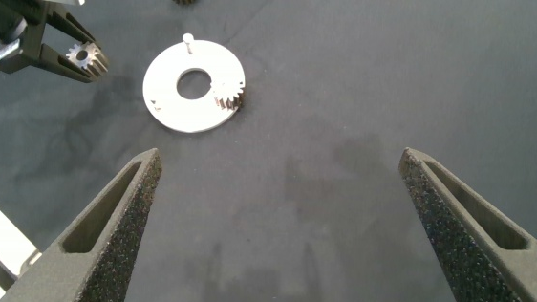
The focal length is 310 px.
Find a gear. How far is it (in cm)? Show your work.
Pixel: (85, 55)
Opposite edges: (80, 68), (99, 49)
Apparent span = sqrt((99 - 80)**2 + (68 - 49)**2) = 27 px
Actual span ~ 3.2 cm
Distance from the camera = focal length * actual span / apparent span = 310 * 3.2 / 27 = 36.7 cm
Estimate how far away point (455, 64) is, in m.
0.416
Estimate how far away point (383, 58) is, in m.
0.424
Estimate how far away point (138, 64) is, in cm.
44.4
